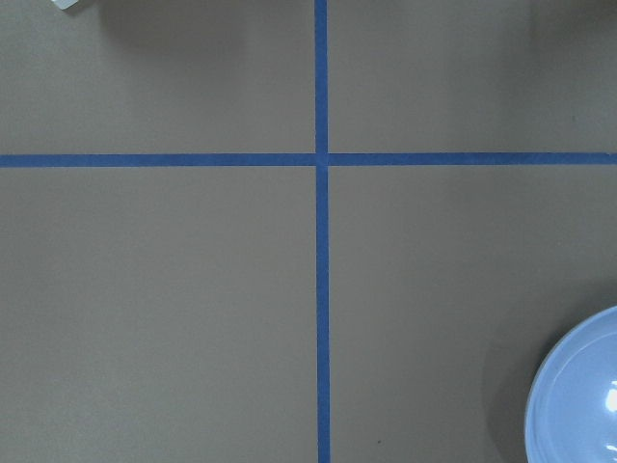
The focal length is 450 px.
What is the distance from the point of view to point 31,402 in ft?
1.188

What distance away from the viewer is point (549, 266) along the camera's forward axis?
36.6 centimetres

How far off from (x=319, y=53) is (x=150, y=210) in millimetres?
185

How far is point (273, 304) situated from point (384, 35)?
0.771 ft

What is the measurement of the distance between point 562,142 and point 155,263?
34.5 cm

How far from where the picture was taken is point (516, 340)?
36.7 centimetres

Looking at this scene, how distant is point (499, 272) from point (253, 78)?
0.834 ft

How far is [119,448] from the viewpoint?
36.4 centimetres

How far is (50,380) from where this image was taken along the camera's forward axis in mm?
362

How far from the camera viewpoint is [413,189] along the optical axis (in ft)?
1.193

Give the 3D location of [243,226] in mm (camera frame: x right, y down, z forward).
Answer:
(-53, -6, 362)

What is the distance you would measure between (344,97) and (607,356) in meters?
0.301

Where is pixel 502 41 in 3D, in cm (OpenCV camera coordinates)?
(15.7, -15.6, 36.3)

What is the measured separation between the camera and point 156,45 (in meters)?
0.358

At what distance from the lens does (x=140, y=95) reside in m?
0.359

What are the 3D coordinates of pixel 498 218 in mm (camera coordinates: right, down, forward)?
(155, -13, 365)

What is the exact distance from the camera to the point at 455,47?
14.27 inches

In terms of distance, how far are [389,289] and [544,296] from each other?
127 mm
